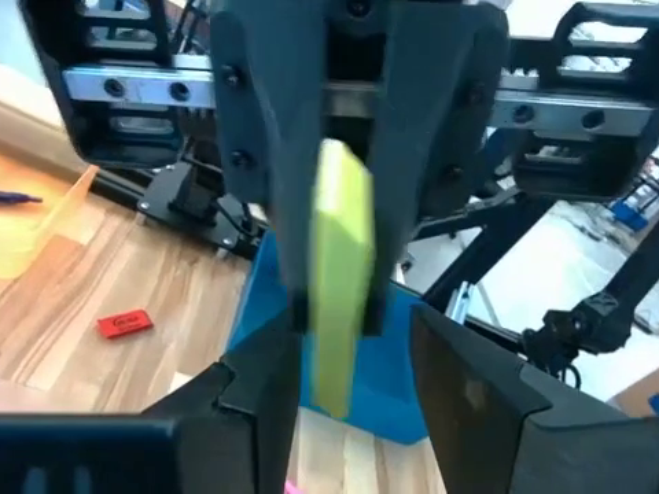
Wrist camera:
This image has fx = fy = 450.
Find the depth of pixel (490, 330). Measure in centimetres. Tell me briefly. 74.8 centimeters, roughly.
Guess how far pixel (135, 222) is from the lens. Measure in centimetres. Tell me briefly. It's about 53.5 centimeters away.
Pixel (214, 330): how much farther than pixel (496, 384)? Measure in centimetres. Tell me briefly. Pixel (214, 330) sits 40.9 centimeters further back.
